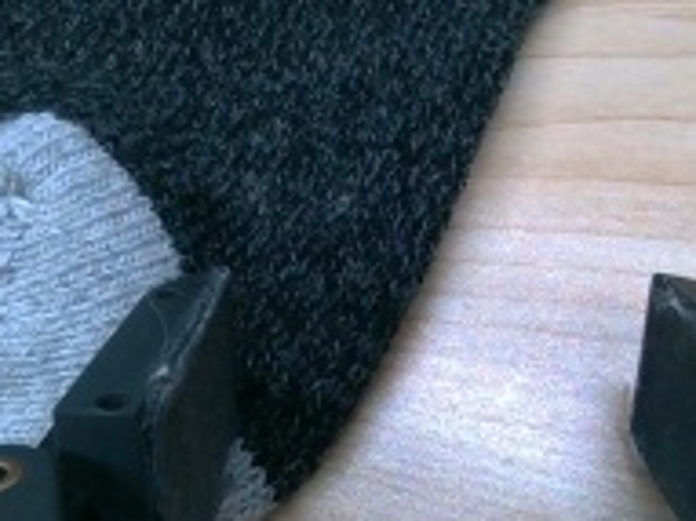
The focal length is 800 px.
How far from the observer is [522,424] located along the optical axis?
0.11 meters

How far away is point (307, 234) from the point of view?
10.6 cm

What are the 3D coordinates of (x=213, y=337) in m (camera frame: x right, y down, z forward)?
(-0.014, 0.008, 0.085)

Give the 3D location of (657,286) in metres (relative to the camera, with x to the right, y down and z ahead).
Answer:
(0.035, 0.003, 0.089)

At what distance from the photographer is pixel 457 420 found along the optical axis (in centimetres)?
11.1

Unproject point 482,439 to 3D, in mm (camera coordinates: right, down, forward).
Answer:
(19, 25, 109)

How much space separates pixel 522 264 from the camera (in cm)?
12.4

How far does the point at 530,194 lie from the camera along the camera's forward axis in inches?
5.17

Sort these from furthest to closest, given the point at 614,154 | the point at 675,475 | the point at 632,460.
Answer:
1. the point at 614,154
2. the point at 632,460
3. the point at 675,475

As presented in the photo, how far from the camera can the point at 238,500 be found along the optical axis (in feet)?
0.33

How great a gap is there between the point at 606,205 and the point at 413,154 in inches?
1.41

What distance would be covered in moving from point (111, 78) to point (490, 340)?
71 mm

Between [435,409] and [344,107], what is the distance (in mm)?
47

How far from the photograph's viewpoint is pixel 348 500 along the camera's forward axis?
0.11 m

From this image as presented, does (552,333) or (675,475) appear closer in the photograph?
(675,475)

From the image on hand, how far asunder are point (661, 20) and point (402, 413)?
0.304ft

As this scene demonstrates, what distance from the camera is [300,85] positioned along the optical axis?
122 mm

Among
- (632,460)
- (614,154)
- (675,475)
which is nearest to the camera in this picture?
(675,475)

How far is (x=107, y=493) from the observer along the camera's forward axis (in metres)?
0.07

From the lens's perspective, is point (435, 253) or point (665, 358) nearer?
point (665, 358)

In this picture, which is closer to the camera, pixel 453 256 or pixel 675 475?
pixel 675 475

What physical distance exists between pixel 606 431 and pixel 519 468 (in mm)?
13

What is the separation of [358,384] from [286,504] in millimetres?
19
